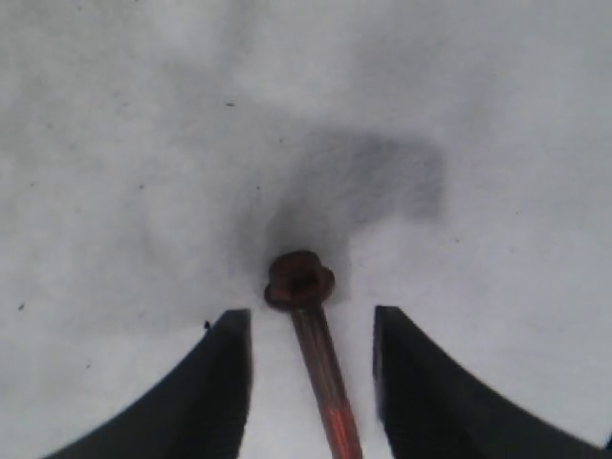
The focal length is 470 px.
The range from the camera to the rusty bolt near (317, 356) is 14 cm.
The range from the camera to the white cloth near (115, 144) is 12 cm.
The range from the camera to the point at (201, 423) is 7 cm.
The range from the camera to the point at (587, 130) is 14 cm.
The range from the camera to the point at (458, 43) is 13 cm.
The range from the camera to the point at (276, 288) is 14 cm.
